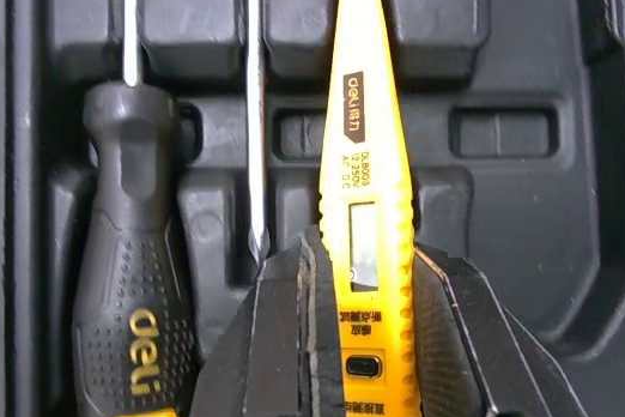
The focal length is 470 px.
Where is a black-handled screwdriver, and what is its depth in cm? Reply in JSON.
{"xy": [132, 316], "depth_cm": 9.8}
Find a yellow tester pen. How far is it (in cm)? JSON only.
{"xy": [365, 189], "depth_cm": 9.4}
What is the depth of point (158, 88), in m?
0.114
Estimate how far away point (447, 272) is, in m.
0.079
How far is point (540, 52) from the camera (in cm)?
11.8
